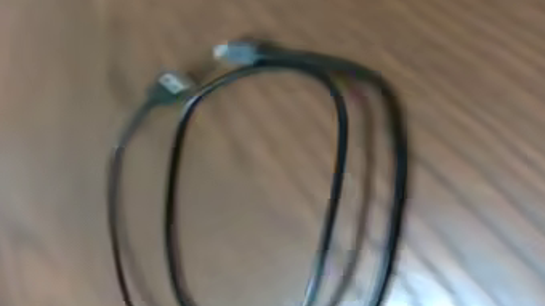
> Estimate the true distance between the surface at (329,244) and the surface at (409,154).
5.5 cm
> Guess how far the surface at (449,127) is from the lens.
19.5 cm
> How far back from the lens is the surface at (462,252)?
18.7 cm
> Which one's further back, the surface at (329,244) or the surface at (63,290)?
The surface at (63,290)
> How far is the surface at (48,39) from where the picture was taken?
43.9 cm
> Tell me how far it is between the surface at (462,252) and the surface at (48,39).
38.0 cm
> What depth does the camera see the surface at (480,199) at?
18.5 cm
